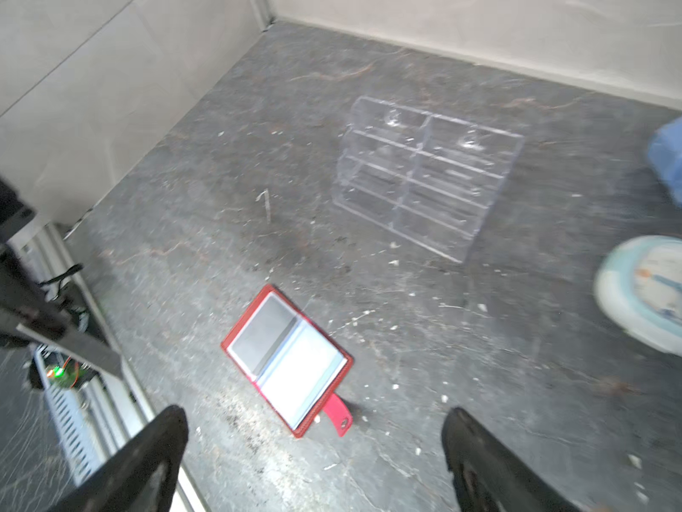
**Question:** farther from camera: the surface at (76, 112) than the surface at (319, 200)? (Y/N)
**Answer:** Y

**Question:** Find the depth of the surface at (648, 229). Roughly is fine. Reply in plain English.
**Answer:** The depth of the surface at (648, 229) is 34 cm.

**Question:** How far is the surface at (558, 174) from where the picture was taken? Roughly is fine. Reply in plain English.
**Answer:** The distance from the camera to the surface at (558, 174) comes out to 39 cm.

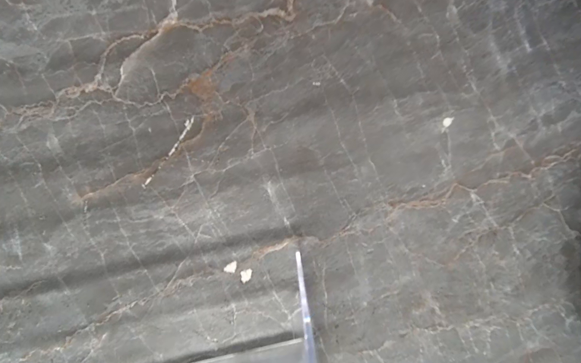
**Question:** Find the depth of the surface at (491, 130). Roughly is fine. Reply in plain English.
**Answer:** The depth of the surface at (491, 130) is 17 cm.

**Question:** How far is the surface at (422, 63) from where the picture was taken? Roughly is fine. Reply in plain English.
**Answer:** The distance from the camera to the surface at (422, 63) comes out to 17 cm.

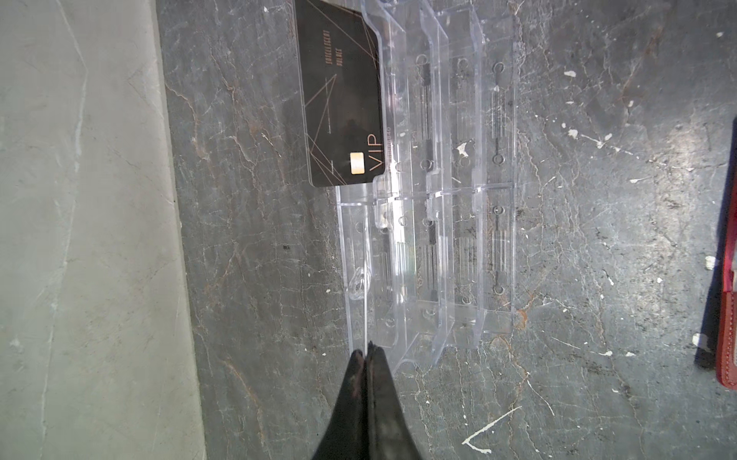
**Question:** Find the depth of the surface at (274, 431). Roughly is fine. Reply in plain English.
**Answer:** The depth of the surface at (274, 431) is 34 cm.

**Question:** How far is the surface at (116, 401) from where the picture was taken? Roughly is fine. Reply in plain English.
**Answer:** The distance from the camera to the surface at (116, 401) comes out to 32 cm.

